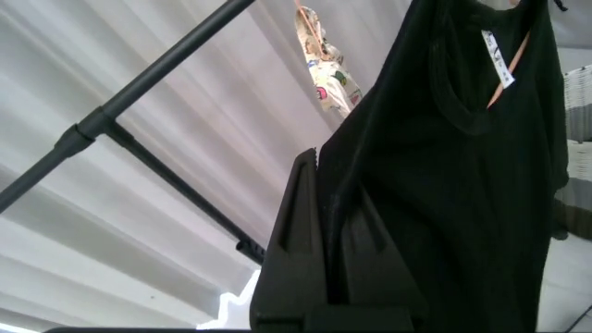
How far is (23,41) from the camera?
0.62m

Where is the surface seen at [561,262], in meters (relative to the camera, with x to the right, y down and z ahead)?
(0.830, 0.294, 0.932)

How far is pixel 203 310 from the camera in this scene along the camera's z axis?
134.1 centimetres

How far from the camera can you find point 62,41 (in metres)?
0.66

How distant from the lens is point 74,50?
671 mm

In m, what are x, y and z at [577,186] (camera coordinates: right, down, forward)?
(0.740, 0.048, 0.782)

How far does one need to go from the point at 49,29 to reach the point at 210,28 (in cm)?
41.5

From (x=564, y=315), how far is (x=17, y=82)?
1.51 meters

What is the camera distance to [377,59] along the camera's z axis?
1115mm

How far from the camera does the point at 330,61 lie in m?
0.54

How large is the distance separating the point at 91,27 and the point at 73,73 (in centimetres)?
11.5

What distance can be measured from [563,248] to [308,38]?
1039 millimetres

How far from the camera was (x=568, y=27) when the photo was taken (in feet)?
4.37

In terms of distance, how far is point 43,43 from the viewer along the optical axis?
644mm

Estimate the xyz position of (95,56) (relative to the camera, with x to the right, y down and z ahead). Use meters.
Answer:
(-0.456, -0.256, 0.688)

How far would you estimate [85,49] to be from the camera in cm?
67.5

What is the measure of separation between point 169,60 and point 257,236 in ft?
2.98
